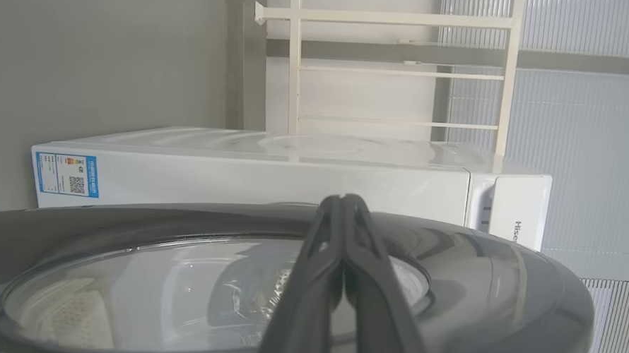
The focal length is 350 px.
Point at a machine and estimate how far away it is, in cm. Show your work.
Position in the image: (253, 171)
Opposite edges: (31, 156), (548, 201)
Size in the image = sqrt((548 - 31)^2 + (201 - 156)^2) = 519 px
True size: about 75.6 cm
Distance from the camera = focal length * true size / size in the image = 350 * 75.6 / 519 = 51.0 cm
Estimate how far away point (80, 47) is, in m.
0.603
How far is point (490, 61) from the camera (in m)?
1.135
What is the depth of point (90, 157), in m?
0.515
